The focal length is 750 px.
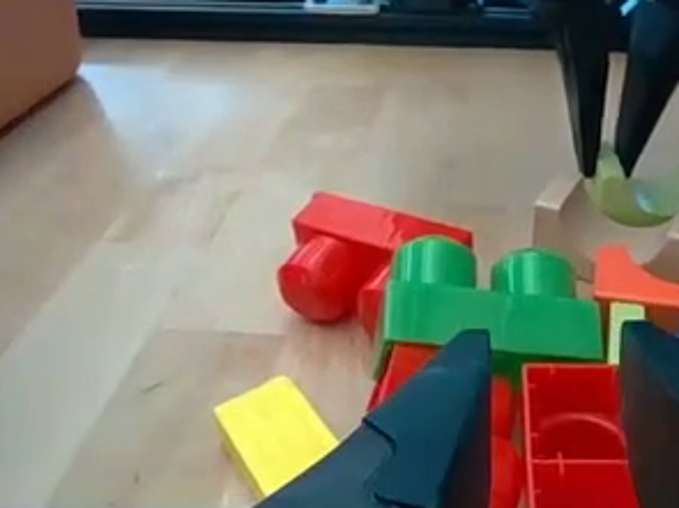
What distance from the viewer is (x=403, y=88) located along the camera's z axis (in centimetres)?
43.3

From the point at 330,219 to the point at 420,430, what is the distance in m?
0.196

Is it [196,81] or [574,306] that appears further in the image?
[196,81]

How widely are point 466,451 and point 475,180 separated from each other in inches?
10.96

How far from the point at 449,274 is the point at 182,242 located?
0.468ft

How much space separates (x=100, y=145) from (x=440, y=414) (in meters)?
0.359

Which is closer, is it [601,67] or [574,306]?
[574,306]

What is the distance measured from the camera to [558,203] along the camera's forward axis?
0.892 feet

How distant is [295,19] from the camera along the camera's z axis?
0.497 meters

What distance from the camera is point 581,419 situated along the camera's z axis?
0.181 meters

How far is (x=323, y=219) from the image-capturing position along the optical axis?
0.877ft

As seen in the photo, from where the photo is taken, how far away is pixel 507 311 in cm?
20.6

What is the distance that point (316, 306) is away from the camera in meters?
0.262

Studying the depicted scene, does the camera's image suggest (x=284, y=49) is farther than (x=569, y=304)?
Yes

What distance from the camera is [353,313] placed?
0.272 metres

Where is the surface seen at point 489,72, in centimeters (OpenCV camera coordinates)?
(9.1, -11.0, 44.3)

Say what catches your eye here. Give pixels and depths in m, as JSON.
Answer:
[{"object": "red brick", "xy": [576, 479], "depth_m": 0.160}]

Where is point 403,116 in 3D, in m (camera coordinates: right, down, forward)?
(0.036, -0.075, 0.404)
